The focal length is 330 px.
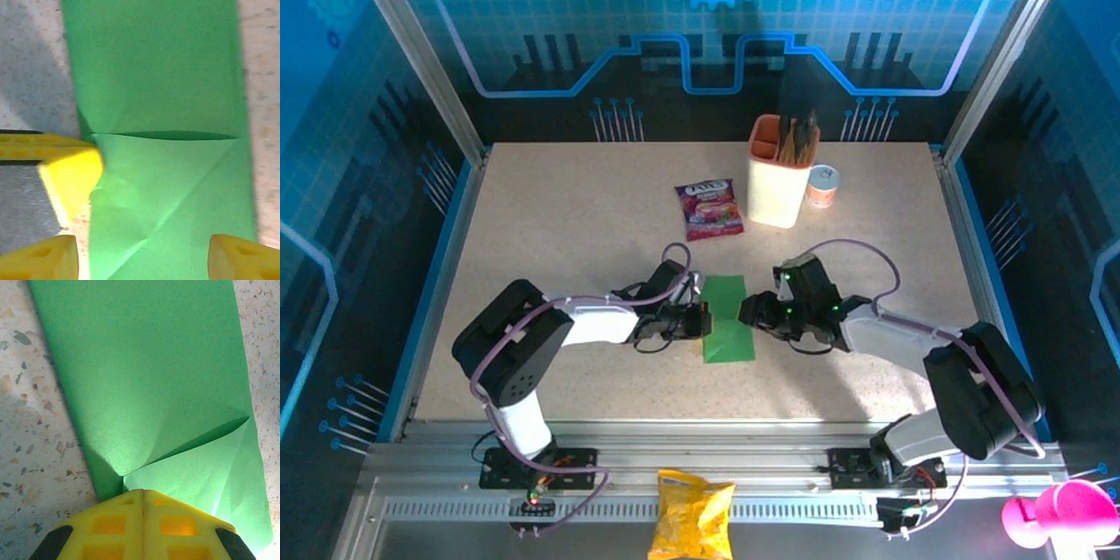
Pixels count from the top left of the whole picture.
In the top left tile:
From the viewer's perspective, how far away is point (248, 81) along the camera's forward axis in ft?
0.396

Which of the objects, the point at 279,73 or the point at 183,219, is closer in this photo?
the point at 279,73

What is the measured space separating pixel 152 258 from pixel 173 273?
1.3 cm

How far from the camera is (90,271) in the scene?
0.667 ft

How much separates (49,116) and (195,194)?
110 mm

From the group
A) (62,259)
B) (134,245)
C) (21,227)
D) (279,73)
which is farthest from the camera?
(134,245)

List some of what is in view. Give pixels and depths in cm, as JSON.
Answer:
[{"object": "paper", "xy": [152, 50], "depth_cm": 14.7}]

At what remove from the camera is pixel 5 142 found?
16.6 centimetres

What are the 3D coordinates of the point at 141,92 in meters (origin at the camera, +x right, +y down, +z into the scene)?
(0.001, -0.022, 0.155)

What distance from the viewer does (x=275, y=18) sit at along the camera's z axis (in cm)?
11.1

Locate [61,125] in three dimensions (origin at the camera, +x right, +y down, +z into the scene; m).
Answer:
(-0.048, -0.009, 0.201)

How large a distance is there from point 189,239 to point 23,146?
91 mm

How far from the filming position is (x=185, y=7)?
133 mm

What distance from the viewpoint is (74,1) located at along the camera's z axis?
0.578 ft

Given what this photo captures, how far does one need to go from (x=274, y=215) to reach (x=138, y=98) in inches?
3.06

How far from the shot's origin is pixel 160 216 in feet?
0.521

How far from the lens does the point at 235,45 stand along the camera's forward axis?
12.2 centimetres

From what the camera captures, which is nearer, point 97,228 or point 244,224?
point 244,224
